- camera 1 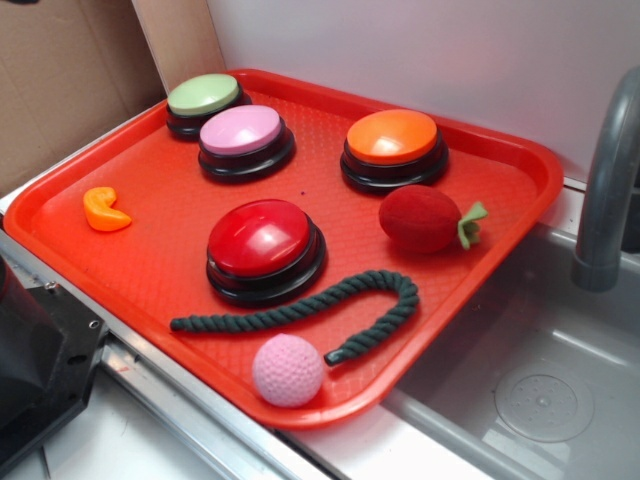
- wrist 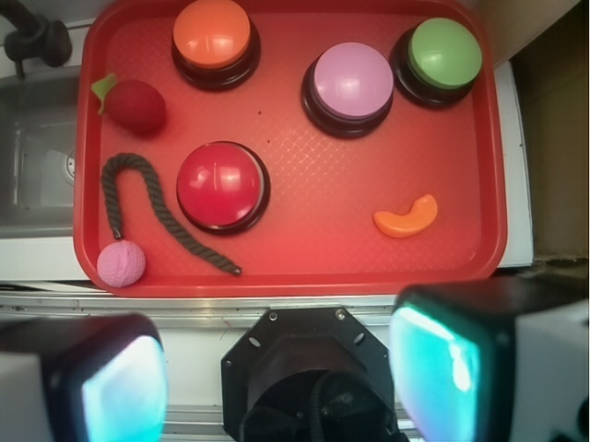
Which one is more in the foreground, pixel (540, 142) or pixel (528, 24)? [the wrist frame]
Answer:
Pixel (528, 24)
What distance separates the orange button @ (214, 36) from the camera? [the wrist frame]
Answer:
26.6 centimetres
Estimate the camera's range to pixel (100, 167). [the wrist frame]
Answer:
29.0 centimetres
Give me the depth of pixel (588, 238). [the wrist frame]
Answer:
24.8 centimetres
